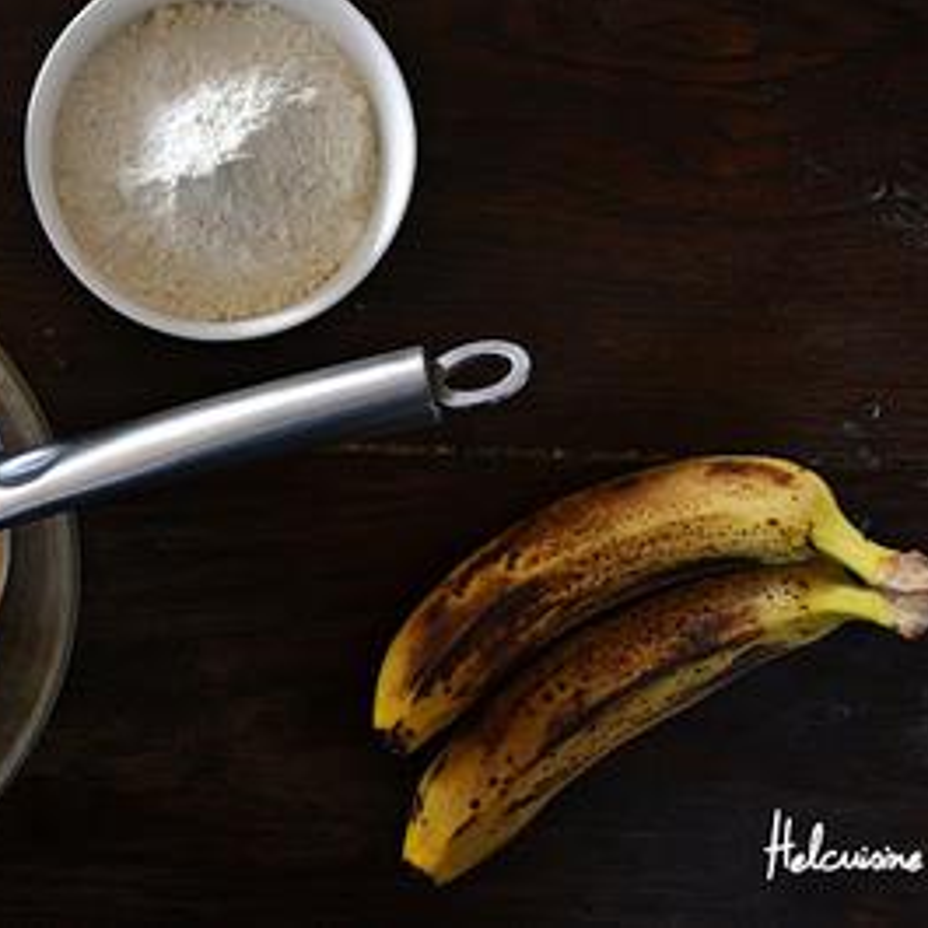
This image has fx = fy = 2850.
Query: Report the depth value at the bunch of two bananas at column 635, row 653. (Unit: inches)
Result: Approx. 31.0 in.
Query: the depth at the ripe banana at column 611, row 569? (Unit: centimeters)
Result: Approx. 78.3 cm.
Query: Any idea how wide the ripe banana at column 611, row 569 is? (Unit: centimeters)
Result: Approx. 3.0 cm.
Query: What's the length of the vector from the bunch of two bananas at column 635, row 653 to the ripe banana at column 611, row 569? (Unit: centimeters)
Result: Approx. 2.5 cm.
